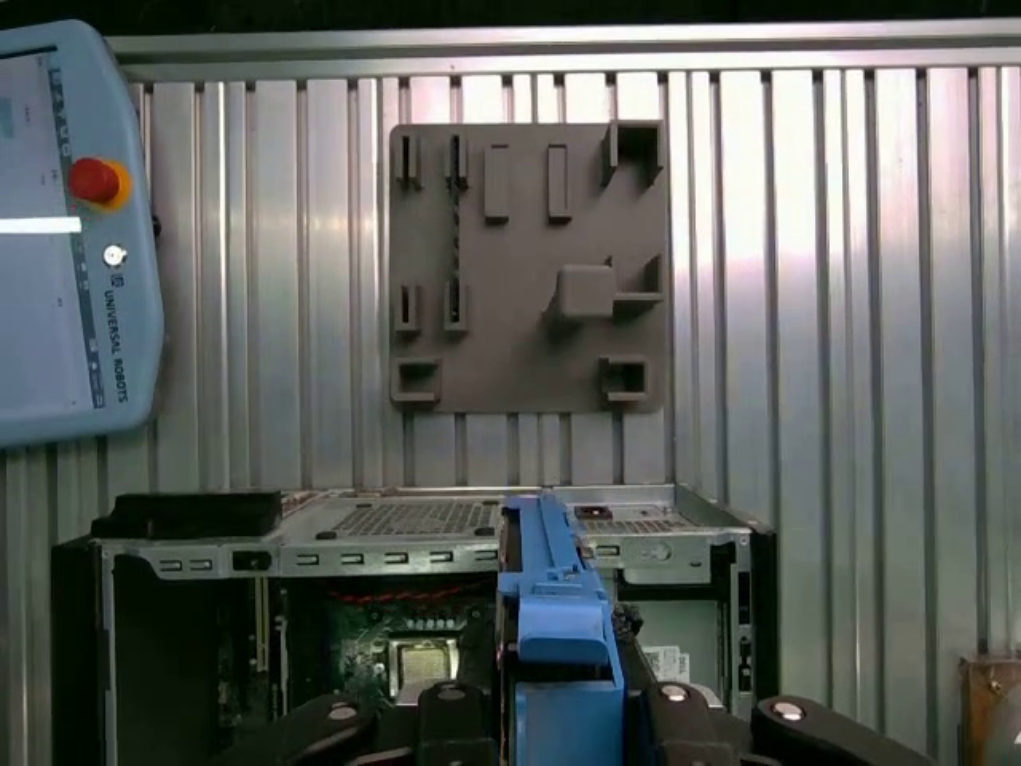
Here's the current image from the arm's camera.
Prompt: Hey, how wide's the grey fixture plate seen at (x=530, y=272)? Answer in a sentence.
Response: It's about 20.1 cm across.

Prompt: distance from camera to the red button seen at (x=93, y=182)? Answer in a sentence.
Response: It's roughly 42.2 cm from the lens.

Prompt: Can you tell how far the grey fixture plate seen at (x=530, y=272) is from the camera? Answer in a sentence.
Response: The depth is 46.9 cm.

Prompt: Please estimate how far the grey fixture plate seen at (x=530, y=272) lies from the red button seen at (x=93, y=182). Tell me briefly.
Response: Approximately 30.5 cm.

